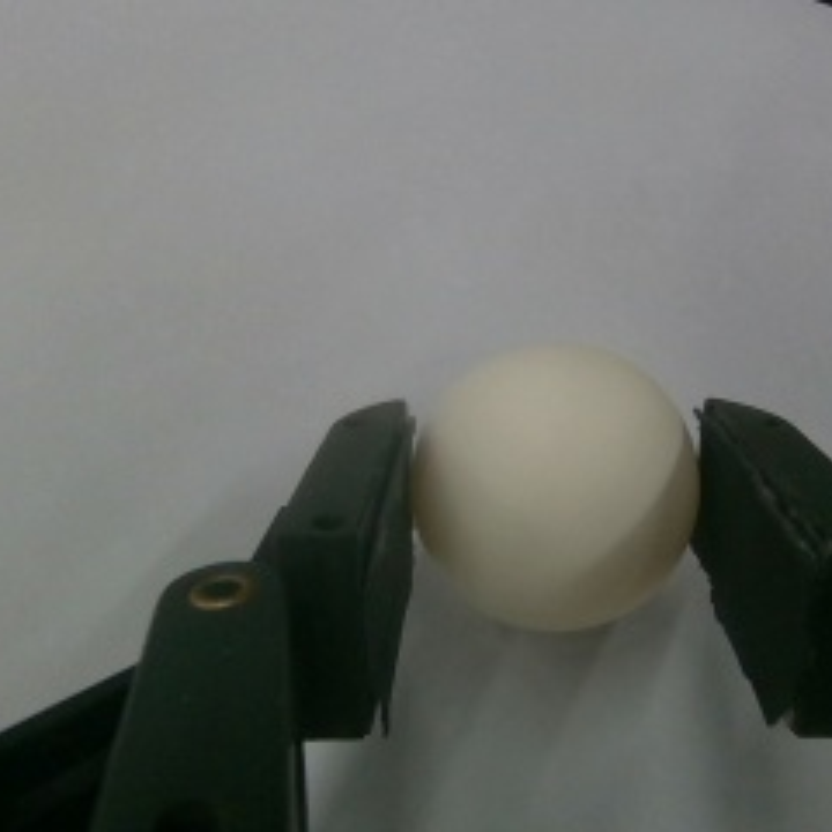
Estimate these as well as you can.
Query: Please work out how wide the ball is. Roughly is fine. Don't use digits.
Result: three centimetres
Query: What is the depth value of the ball? Roughly is fine. Don't use digits.
Result: eight centimetres
